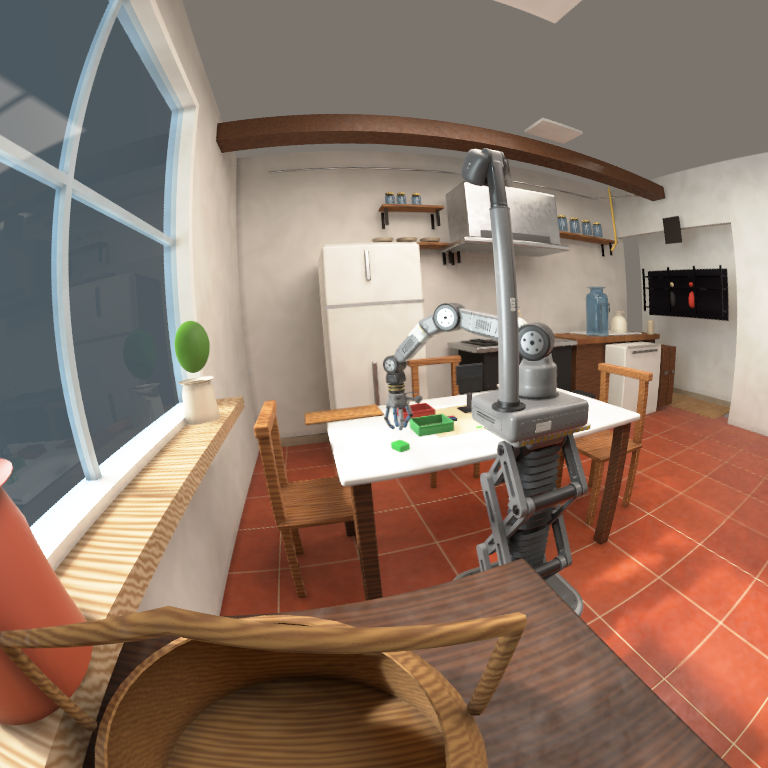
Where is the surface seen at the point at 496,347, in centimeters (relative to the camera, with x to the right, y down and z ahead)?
(103.5, -33.6, 311.2)

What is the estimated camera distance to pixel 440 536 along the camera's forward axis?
6.306ft

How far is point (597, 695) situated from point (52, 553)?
0.969 m

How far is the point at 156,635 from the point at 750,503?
10.137ft

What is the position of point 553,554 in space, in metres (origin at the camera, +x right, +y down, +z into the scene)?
(0.918, 0.924, 1.599)

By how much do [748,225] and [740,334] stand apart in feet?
4.095

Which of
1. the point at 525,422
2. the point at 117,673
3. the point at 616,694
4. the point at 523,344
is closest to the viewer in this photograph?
the point at 616,694

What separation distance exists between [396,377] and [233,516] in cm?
156.1

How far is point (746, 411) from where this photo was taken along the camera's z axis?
2461mm

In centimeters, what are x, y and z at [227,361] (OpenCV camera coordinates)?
(-119.1, -17.1, 249.2)

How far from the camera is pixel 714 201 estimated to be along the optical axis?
2.390 meters

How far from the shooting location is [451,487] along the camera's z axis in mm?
2501

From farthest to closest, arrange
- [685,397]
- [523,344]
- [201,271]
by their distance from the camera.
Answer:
[685,397]
[201,271]
[523,344]

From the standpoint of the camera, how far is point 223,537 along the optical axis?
1705 millimetres

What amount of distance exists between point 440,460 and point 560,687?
85.8 centimetres

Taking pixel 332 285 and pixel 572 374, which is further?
pixel 572 374

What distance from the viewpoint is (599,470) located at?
1694 mm

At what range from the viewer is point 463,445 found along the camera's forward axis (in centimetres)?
130.4

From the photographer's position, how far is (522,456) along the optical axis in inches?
36.90

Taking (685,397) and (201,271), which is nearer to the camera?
(201,271)

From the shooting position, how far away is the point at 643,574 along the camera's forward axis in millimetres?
1255

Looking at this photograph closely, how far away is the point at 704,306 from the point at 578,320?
1768 millimetres

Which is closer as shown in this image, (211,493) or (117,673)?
(117,673)
